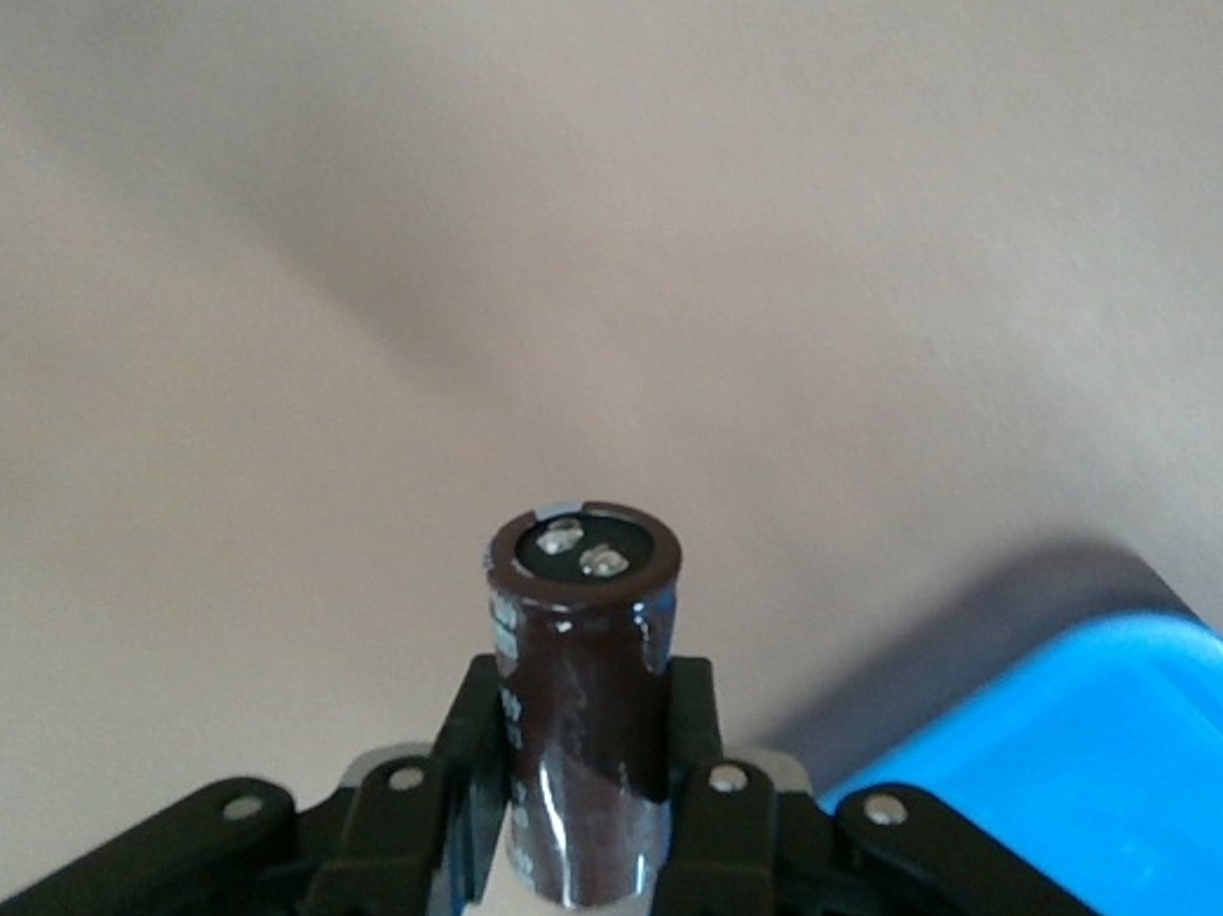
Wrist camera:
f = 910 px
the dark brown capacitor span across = 2.4 cm
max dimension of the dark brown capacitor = 6.3 cm
